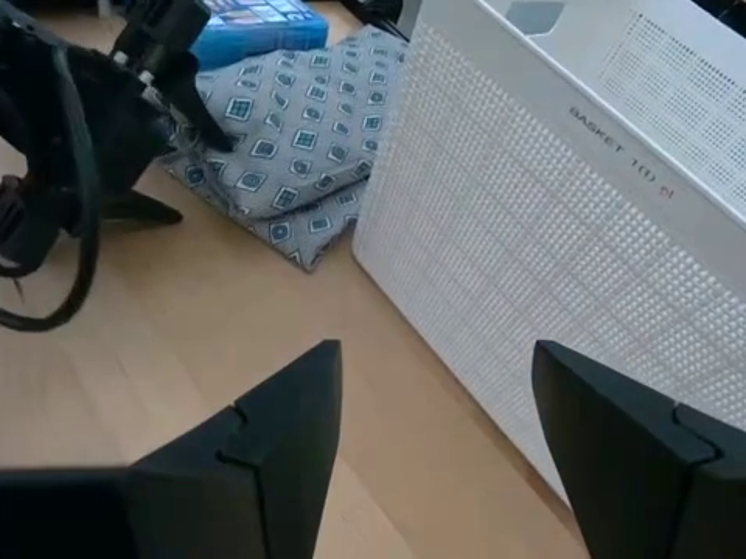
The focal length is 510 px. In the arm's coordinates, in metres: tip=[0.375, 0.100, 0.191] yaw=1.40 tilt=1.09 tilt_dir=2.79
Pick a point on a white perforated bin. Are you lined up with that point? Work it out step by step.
White perforated bin: at (633, 204)
Spot straight below the gripper: (289, 558)
Error right in the picture ≈ 0.100 m
Error up in the picture ≈ 0.108 m
Picture right, in the arm's axes = (cos(yaw), sin(yaw)) = (cos(1.40), sin(1.40)) = (0.170, 0.985)
Picture up, in the arm's axes = (-sin(yaw), cos(yaw)) = (-0.985, 0.170)
Move = error right × picture right + error up × picture up = 0.100 × (0.170, 0.985) + 0.108 × (-0.985, 0.170) = (-0.089, 0.117) m
New position = tip + move = (0.375, 0.100) + (-0.089, 0.117) = (0.286, 0.217) m
Length of the move = √((-0.089)² + 0.117²) = 0.147 m
Lined up (within 0.02 m)? 0.147 ≥ 0.02, so no
